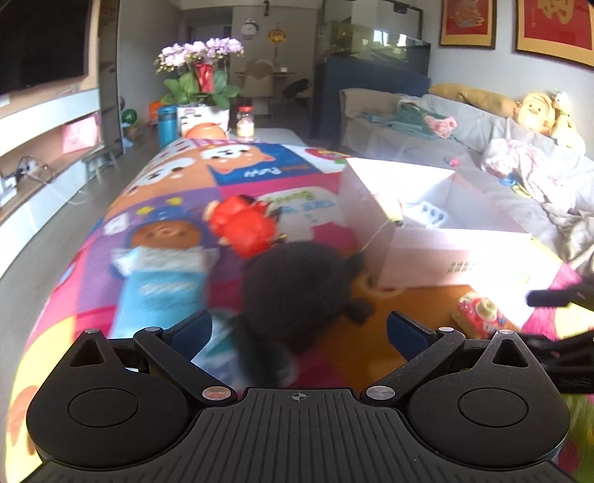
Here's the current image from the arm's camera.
Range to pixel [173, 354] (cm)? Format: JSON
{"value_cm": 7.6}

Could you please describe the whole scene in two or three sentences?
A black gripper is held over a colourful cartoon-patterned mat in a living room, with a dark round object, a red toy-like item, a light blue packet and an open pale box on it. A grey sofa with clothes or fabric and plush toys is on the right, and a TV above a long low cabinet is on the left. Pink and white flowers stand further back, and red framed pictures hang on the wall.

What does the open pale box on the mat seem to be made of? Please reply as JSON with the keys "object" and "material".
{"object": "open pale box", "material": "cardboard"}

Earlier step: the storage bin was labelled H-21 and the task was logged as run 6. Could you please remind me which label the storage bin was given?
It was H-21.

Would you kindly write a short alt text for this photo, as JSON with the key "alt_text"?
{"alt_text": "View past a black gripper of assorted items on a bright patterned mat in a living room"}

Between pixel [173, 354] and pixel [219, 162], how far is it (cm)? Format: JSON
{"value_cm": 44.1}

